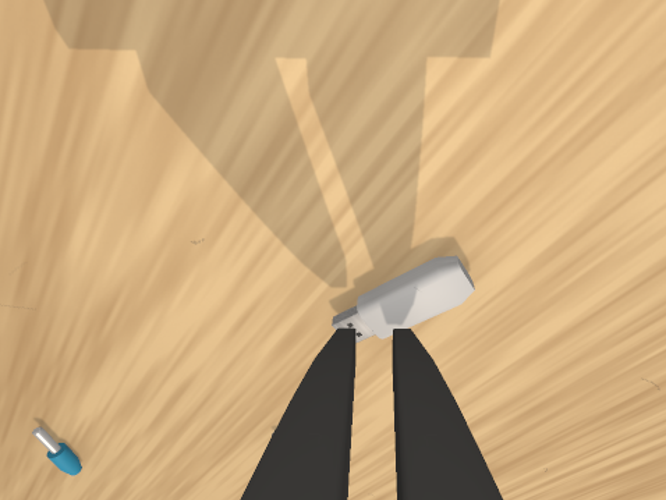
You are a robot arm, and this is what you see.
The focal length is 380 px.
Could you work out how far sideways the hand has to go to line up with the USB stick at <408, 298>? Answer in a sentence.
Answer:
The sideways correction needed to align the end effector with the USB stick at <408, 298> is 1.1 cm to the right.
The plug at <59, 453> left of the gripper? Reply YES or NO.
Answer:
YES.
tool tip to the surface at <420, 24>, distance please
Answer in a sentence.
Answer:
Distance from the claw tips to the surface at <420, 24> is estimated at 8.6 cm.
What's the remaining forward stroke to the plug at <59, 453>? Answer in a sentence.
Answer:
The axial distance from the jaws to the plug at <59, 453> is 1.6 cm.
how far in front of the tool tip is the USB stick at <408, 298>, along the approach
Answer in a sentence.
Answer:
Along where the gripper points, the separation between its tips and the USB stick at <408, 298> is 0.7 cm.
